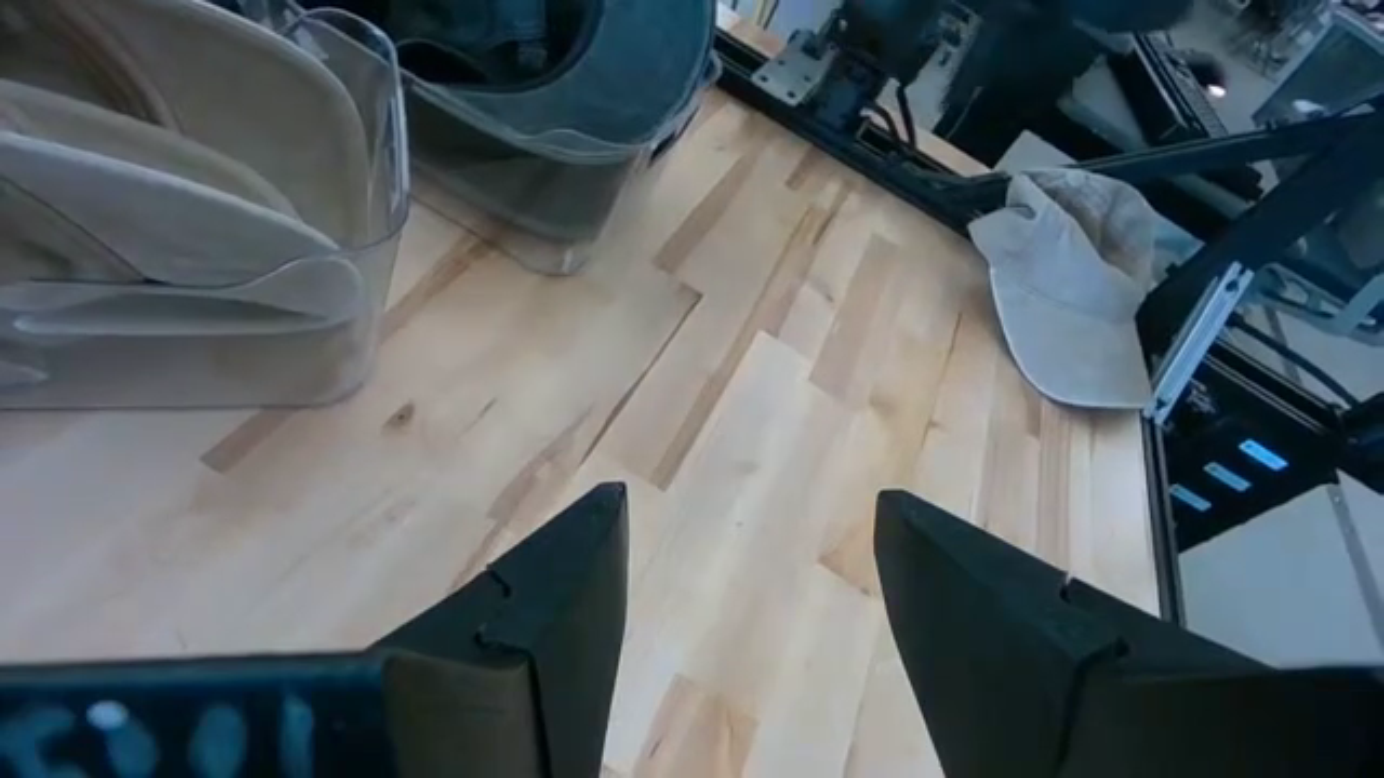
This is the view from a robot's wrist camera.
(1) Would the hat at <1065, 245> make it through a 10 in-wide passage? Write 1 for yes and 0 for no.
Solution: 1
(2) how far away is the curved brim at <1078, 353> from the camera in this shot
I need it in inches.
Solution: It's 24.4 in away.
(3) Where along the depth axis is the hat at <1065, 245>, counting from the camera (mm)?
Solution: About 600 mm from the camera.
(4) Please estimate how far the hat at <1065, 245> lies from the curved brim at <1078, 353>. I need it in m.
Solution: Around 0.096 m.
